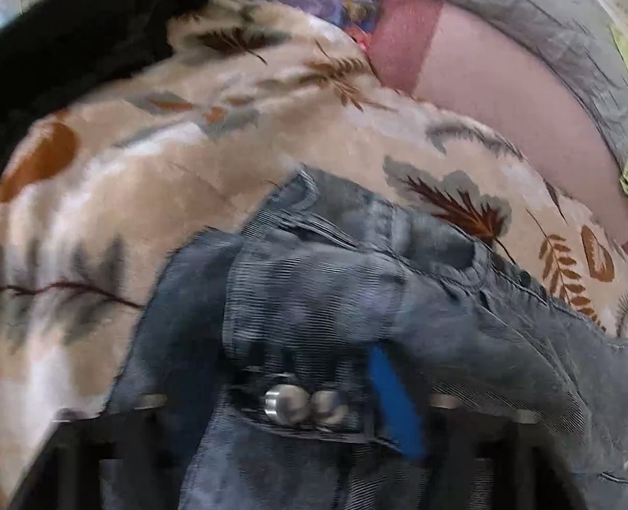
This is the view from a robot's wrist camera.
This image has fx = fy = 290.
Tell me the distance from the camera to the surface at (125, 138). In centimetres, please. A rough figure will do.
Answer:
It's about 18 cm away.
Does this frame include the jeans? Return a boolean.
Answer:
True
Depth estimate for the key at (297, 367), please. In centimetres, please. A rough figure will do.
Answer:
I can't find the key in this picture.
